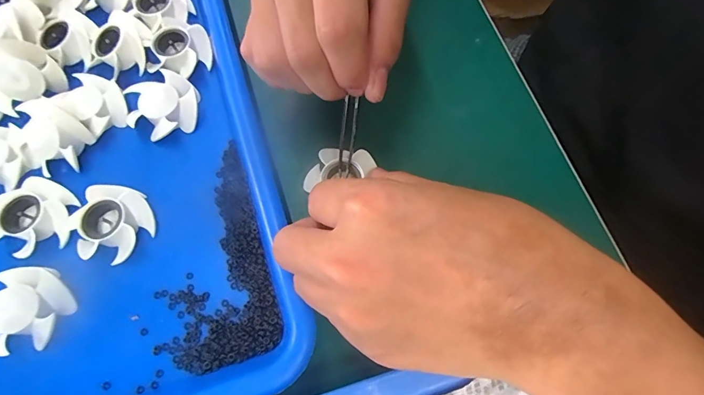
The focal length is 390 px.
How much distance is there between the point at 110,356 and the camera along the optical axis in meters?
0.218

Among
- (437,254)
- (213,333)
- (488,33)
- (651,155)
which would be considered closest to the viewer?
(437,254)

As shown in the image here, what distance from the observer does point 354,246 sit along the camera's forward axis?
0.145 meters

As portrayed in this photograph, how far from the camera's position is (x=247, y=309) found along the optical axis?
0.221m

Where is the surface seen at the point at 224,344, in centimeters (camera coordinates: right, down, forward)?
(-6.8, 7.9, 21.4)

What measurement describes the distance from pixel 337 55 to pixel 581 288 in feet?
0.433

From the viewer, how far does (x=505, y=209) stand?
144 mm

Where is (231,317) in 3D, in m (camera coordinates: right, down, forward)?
(-0.066, 0.067, 0.220)

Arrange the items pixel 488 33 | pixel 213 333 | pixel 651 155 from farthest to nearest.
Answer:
pixel 488 33 > pixel 651 155 > pixel 213 333

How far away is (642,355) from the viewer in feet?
0.398

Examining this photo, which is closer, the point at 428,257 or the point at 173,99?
the point at 428,257

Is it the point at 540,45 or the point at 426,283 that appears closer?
the point at 426,283

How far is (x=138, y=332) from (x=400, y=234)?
168 millimetres

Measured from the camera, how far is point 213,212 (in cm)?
24.1

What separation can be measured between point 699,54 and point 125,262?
0.340 metres

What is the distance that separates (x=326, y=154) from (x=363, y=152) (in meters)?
0.022

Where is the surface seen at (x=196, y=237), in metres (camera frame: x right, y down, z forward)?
(-0.091, 0.024, 0.236)

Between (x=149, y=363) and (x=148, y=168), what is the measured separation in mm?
114

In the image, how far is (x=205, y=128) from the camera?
0.857 ft

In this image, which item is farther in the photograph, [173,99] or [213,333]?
[173,99]

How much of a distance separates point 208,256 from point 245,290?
0.099 feet

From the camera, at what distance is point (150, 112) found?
251mm

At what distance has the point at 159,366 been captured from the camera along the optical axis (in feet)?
0.704
